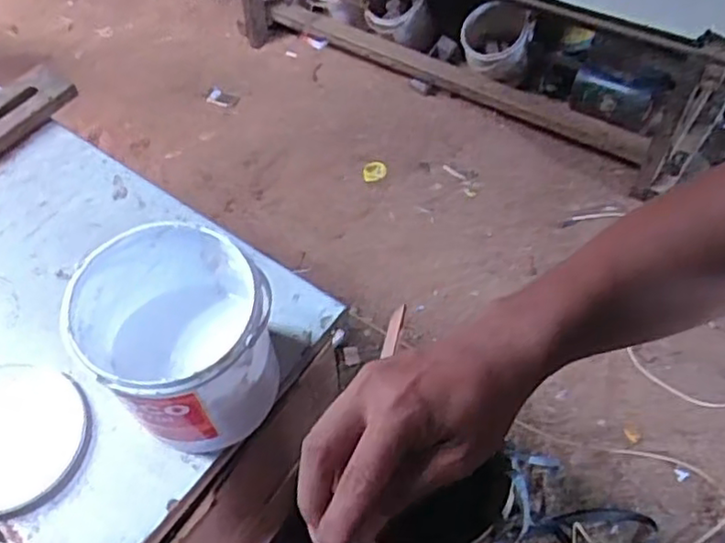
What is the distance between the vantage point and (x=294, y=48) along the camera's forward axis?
2258 mm

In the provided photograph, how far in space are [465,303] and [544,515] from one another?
57.4 cm

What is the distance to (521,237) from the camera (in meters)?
1.757

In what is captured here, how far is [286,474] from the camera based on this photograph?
1.027 meters

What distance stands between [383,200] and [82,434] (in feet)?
4.179

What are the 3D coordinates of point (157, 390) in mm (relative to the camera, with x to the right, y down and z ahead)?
(-181, 106, 582)

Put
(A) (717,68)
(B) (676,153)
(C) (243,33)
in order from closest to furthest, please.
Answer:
(A) (717,68)
(B) (676,153)
(C) (243,33)

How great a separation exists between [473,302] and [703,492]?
2.195ft

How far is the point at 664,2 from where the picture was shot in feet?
4.459

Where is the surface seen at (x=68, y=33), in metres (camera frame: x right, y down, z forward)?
(-1.091, -0.877, 2.578)

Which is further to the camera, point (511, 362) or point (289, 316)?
point (289, 316)

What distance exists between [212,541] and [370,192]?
1244 millimetres

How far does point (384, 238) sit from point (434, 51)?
0.572m

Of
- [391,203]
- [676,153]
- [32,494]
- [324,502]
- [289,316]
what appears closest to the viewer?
[324,502]

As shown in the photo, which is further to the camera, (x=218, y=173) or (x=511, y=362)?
(x=218, y=173)

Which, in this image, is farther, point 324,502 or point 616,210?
point 616,210

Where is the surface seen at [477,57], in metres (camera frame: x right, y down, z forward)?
(0.303, -0.557, 1.796)

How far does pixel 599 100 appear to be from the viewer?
1.652m

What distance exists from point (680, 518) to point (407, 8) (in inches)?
56.01

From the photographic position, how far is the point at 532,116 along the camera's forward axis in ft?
6.096

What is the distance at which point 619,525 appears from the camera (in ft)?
4.271

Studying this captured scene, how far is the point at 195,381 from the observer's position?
1.921ft

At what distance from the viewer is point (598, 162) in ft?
5.630
